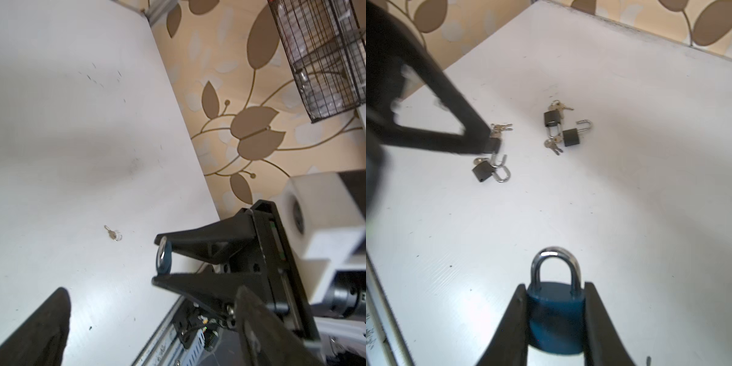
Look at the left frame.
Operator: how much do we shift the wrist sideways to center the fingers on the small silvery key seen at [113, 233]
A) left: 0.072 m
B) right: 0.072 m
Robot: A
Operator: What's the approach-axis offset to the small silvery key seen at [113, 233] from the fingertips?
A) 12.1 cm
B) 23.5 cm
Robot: B
